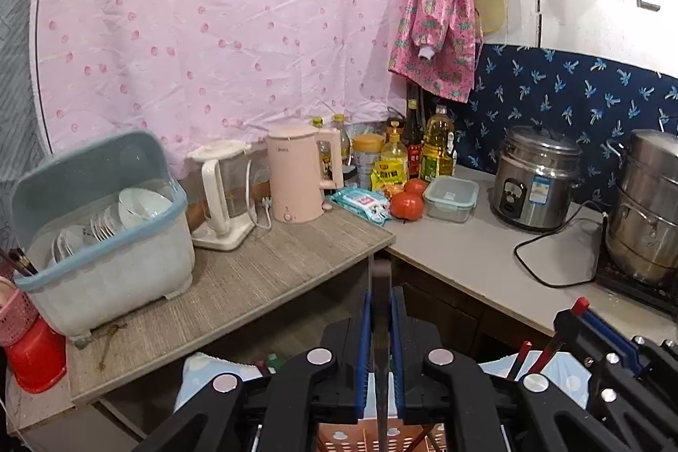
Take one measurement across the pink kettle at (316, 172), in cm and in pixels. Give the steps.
True span ≈ 18.2 cm
Endpoints: (271, 176), (342, 171)
Span in the image = sqrt((342 - 271)^2 + (176 - 171)^2) = 71 px
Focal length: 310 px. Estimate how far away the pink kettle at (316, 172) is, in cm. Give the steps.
Distance = focal length * true span / span in the image = 310 * 18.2 / 71 = 79.5 cm
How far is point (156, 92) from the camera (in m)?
0.519
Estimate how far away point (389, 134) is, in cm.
93.3
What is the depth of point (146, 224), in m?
0.401
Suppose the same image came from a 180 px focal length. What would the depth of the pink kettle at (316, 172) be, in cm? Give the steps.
Distance = focal length * true span / span in the image = 180 * 18.2 / 71 = 46.1 cm
